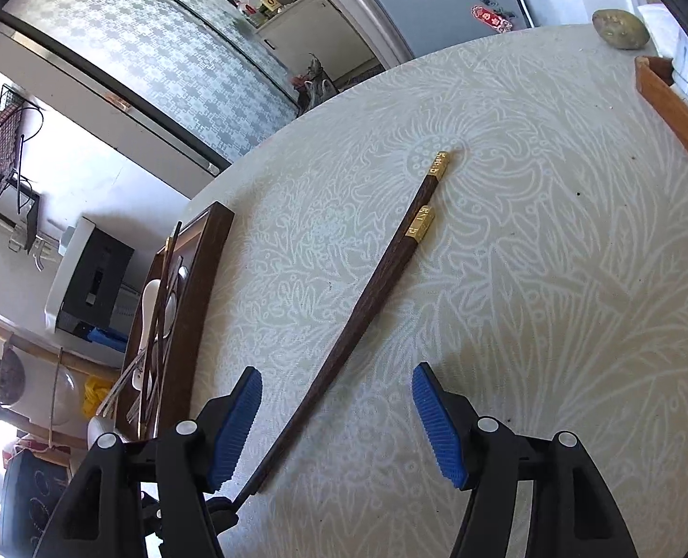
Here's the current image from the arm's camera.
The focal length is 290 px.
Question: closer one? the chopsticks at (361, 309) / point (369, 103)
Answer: the chopsticks at (361, 309)

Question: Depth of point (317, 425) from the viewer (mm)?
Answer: 142 millimetres

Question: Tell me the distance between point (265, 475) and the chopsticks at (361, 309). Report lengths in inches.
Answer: 4.6 inches

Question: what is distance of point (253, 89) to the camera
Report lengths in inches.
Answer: 48.6 inches

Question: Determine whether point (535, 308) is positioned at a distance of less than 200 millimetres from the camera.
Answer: yes

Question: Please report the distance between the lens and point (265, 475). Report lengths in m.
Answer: 0.144 metres

